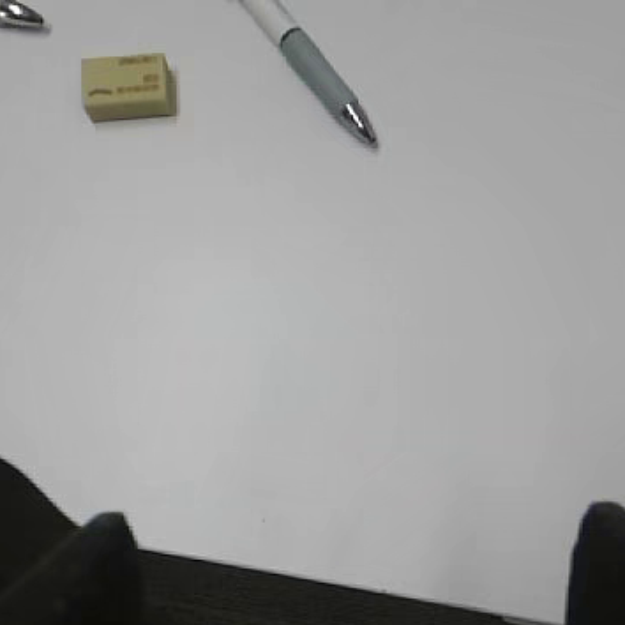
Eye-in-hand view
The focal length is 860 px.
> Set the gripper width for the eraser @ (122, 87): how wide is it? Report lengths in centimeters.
About 2.3 cm.
